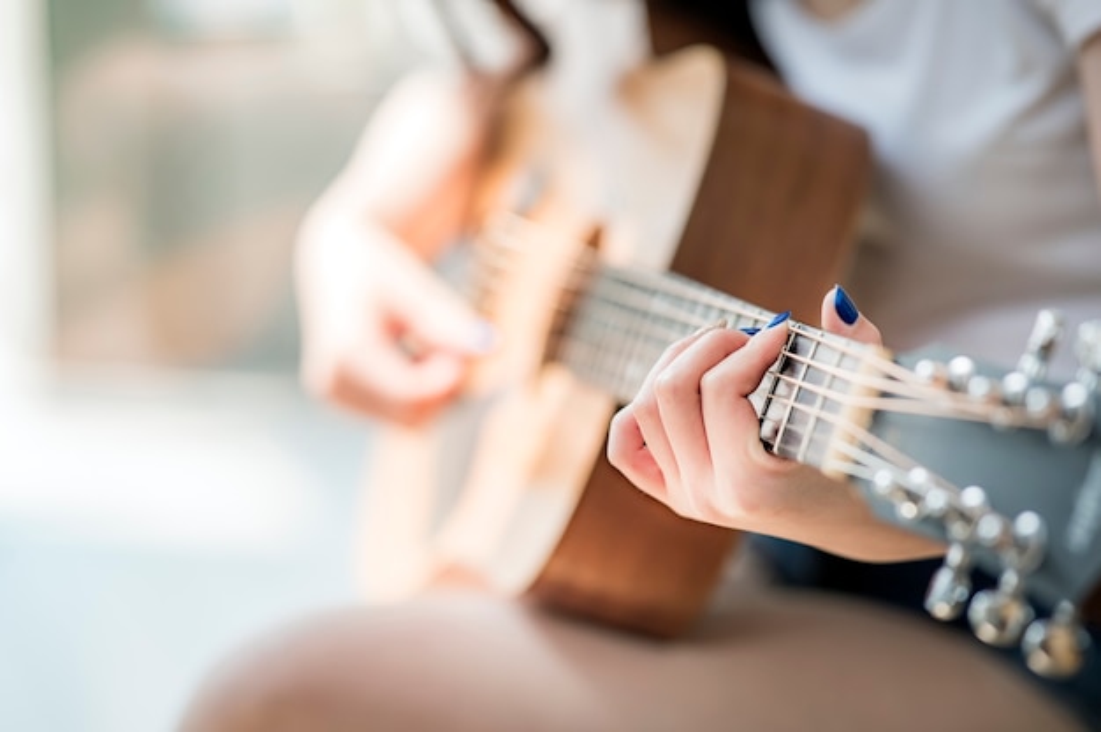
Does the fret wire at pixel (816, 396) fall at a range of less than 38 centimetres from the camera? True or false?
False.
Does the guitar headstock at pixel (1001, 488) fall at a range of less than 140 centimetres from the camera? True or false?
True.
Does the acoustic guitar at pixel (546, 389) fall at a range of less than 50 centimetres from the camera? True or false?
False.
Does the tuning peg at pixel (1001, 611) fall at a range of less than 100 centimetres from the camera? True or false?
True.
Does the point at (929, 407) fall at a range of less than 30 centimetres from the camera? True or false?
False.
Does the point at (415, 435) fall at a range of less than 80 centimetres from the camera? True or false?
False.
